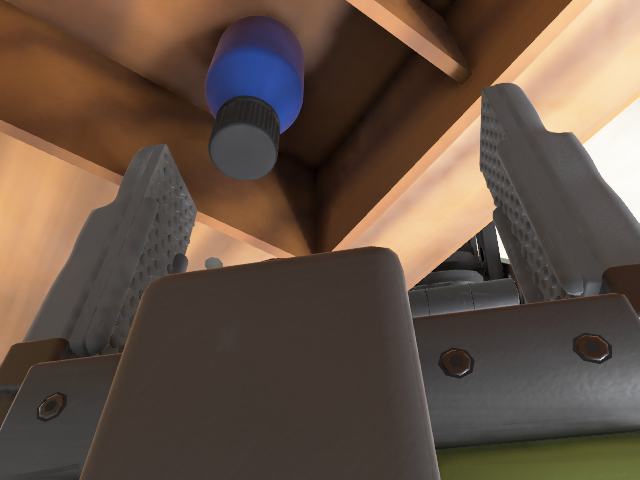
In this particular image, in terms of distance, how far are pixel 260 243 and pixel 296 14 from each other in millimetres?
101

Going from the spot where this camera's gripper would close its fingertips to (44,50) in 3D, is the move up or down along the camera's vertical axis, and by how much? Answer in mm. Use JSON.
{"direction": "up", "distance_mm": 52}

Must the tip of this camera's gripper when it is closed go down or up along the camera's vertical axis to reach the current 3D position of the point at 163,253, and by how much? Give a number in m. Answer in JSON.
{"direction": "down", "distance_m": 0.031}

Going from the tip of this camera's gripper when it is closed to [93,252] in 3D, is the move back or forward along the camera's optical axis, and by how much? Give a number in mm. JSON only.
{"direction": "back", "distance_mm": 38}

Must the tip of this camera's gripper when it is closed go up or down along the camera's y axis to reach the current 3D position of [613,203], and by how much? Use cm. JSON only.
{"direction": "down", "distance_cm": 2.0}

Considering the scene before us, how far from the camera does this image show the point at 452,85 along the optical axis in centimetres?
18.3

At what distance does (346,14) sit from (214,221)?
10.7cm

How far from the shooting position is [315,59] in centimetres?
22.9

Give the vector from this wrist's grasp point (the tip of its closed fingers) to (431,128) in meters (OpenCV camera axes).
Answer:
(0.040, -0.014, 0.028)

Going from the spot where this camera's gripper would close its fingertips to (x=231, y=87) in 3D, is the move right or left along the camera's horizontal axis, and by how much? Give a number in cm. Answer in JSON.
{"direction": "left", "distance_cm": 3.4}

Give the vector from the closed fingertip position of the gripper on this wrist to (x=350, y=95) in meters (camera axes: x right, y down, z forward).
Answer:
(0.013, -0.044, 0.085)

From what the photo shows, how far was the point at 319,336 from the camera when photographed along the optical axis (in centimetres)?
4.9

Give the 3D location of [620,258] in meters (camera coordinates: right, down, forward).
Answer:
(0.053, 0.003, 0.087)

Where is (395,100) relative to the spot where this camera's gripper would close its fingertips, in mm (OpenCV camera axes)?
(32, -36, 66)

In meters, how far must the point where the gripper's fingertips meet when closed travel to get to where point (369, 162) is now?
0.07

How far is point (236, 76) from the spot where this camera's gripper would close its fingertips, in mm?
54

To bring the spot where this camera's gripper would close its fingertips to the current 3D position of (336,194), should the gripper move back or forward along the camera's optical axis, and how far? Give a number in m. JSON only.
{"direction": "forward", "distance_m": 0.079}

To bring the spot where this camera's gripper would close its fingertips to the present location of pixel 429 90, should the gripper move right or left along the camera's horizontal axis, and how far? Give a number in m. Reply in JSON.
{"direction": "right", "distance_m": 0.042}

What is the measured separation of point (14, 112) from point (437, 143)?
5.94 inches

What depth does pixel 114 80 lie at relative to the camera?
0.720ft
